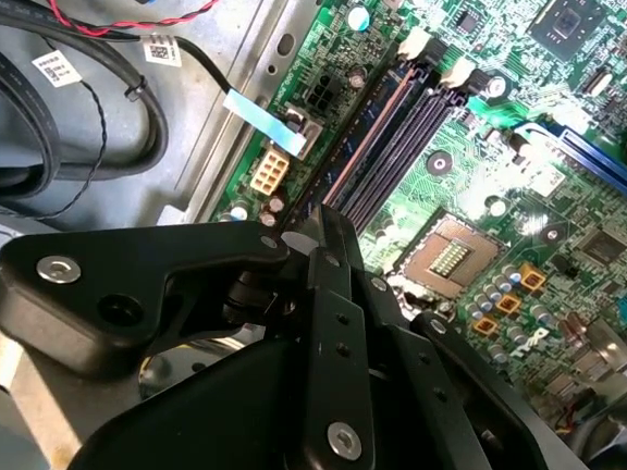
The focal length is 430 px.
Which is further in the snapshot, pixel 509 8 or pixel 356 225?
pixel 356 225

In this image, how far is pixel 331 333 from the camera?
0.275 feet

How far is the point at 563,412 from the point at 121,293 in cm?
28.3

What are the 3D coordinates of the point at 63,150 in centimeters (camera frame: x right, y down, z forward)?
(-12.1, -4.1, 20.7)

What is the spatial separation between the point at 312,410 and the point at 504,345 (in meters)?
0.232

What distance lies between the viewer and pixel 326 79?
6.84 inches

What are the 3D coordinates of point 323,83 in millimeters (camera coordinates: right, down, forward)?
(4, -61, 174)

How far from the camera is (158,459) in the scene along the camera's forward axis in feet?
0.177

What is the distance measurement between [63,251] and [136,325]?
2.0 centimetres

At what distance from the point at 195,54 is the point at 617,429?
265 mm

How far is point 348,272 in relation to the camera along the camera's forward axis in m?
0.118

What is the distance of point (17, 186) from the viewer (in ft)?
0.622

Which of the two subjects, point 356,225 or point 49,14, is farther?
point 356,225

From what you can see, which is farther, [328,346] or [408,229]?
[408,229]

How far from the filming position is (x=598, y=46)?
17.7 cm

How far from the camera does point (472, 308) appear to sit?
0.240 meters

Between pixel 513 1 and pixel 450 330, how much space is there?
0.439 feet

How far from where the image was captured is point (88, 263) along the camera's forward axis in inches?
2.87

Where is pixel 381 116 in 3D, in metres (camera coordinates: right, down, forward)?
(0.024, -0.042, 0.155)

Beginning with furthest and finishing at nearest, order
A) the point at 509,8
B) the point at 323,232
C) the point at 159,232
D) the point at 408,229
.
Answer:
1. the point at 408,229
2. the point at 509,8
3. the point at 323,232
4. the point at 159,232

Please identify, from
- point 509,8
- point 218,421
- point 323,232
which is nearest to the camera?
point 218,421

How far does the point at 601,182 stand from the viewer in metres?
0.208

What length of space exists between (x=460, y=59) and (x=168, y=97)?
127 millimetres
